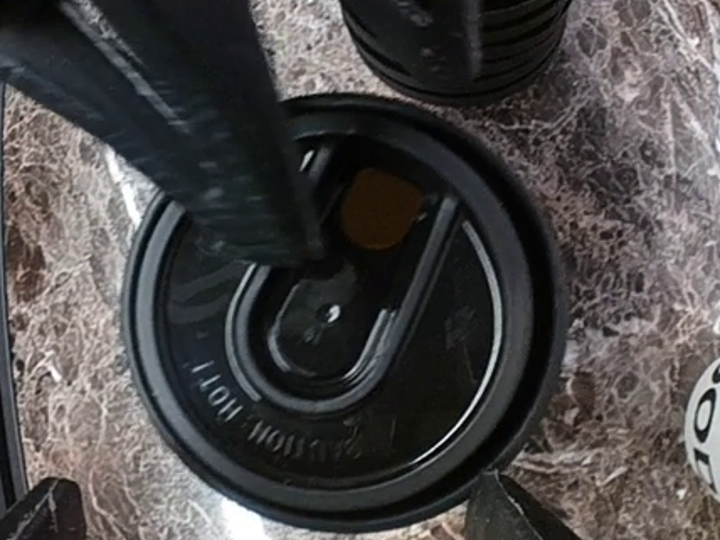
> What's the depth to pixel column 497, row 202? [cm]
Around 10.3 centimetres.
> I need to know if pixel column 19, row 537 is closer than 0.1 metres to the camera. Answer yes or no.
Yes.
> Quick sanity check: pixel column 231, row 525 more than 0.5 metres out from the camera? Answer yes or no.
No.
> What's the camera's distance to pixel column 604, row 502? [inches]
7.9 inches from the camera.
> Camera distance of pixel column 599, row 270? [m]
Close to 0.212 metres.
